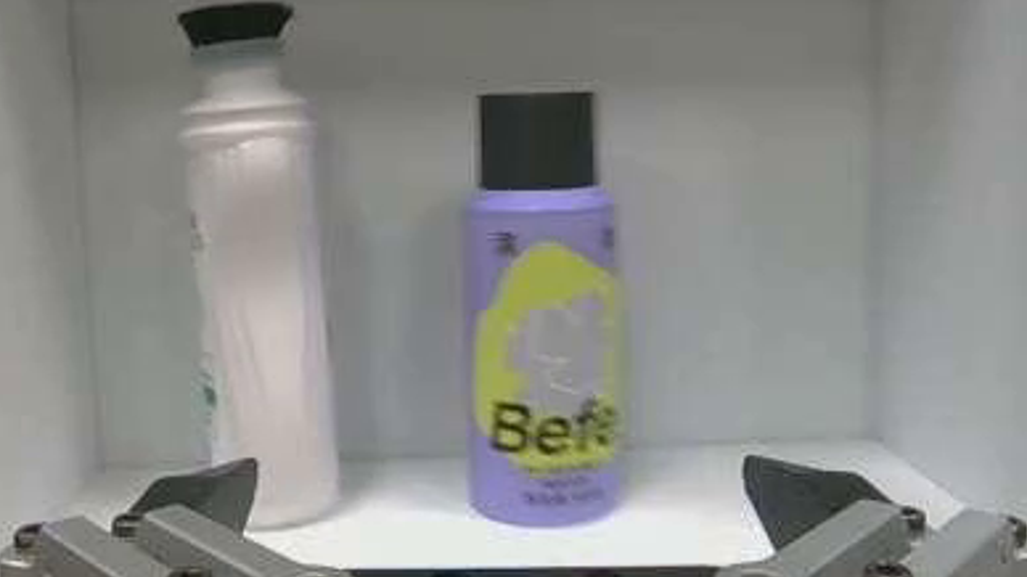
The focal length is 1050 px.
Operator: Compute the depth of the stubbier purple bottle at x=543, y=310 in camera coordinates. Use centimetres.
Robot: 28.6 centimetres.
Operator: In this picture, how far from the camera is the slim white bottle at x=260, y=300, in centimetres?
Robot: 28.9 centimetres.
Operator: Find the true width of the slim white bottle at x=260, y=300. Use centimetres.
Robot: 3.5 centimetres.
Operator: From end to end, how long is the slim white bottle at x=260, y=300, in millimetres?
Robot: 146 millimetres.
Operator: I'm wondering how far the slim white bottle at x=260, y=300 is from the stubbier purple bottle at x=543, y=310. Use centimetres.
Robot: 7.8 centimetres.
